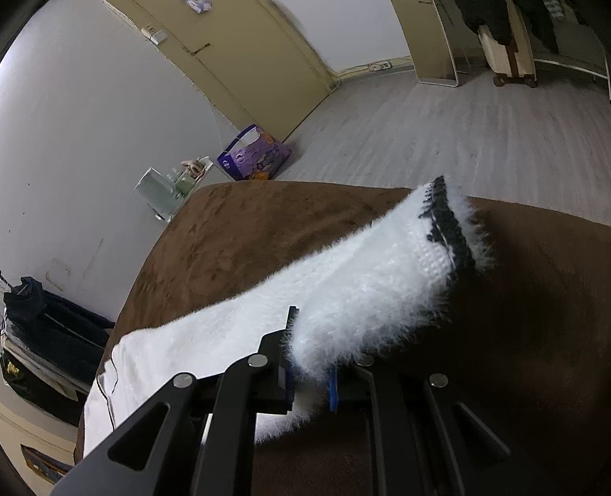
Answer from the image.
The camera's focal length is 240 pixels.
Give a pixel on a pale wood floor, and its distance along the optical axis in millimetres. Don't guess: give 'NOT_FOUND' if it isn't shown. Answer: [446, 139], 783 millimetres
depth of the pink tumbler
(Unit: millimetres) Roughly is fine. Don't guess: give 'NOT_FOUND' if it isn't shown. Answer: NOT_FOUND
Find the purple bag. Give the pixel, then the depth in millimetres. Don't guess: give 'NOT_FOUND' if it isn't shown. Answer: [253, 153], 1240 millimetres
